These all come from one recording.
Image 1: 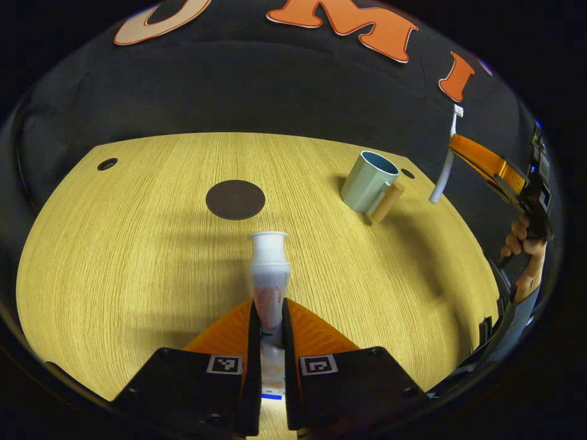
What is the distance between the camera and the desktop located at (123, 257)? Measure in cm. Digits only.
18.8

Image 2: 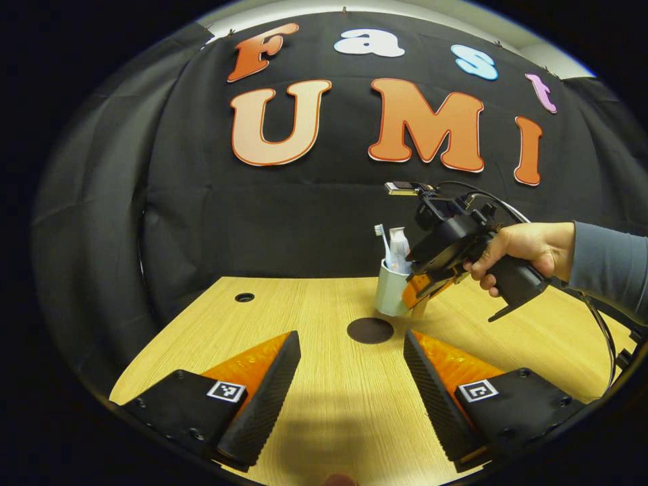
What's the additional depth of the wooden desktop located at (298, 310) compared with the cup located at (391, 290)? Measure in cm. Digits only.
13.2

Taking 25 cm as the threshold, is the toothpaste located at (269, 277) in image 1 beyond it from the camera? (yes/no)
No.

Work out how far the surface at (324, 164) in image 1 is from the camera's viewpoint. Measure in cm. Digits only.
45.1

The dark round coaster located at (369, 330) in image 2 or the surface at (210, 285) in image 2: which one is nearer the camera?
dark round coaster located at (369, 330) in image 2

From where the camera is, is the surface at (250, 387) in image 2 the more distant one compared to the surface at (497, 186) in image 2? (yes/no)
No.

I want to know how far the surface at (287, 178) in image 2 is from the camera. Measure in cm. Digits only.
57.1

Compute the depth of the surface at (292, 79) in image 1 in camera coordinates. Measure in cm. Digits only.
37.9

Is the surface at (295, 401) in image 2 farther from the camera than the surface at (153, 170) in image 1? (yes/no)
No.

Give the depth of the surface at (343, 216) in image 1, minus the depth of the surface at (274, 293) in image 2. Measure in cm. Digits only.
-21.7

